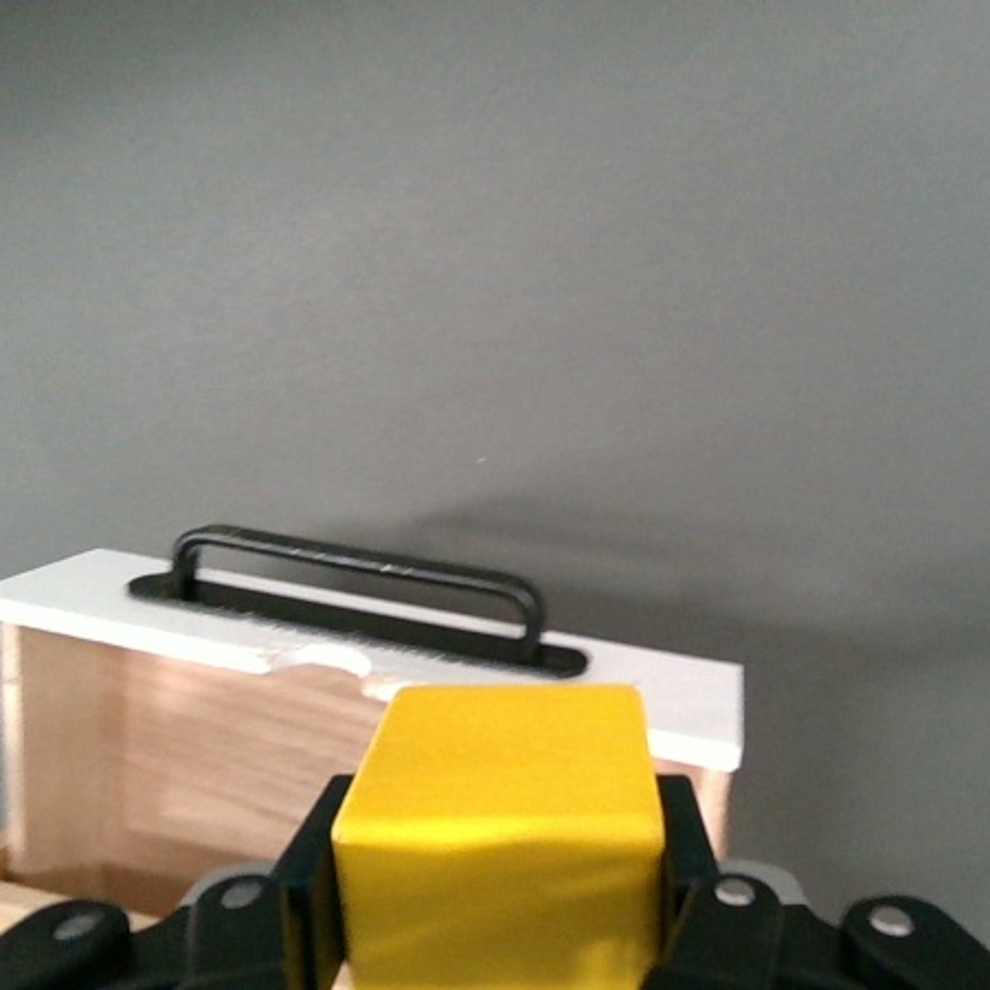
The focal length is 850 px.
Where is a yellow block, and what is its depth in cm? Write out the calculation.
Location: (501, 822)
Edges: (339, 869), (659, 869)
Apparent span = 659 - 339 = 320 px
Actual span ~ 4.7 cm
Depth = focal length * actual span / apparent span = 850 * 4.7 / 320 = 12.5 cm
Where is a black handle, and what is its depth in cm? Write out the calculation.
Location: (178, 587)
Edges: (355, 636), (371, 552)
Apparent span = sqrt((371 - 355)**2 + (636 - 552)**2) = 86 px
Actual span ~ 3.6 cm
Depth = focal length * actual span / apparent span = 850 * 3.6 / 86 = 35.6 cm
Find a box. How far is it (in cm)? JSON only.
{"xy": [174, 734], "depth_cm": 42.1}
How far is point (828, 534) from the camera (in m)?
0.455
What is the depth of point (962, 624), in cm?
45.3
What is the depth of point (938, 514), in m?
0.442
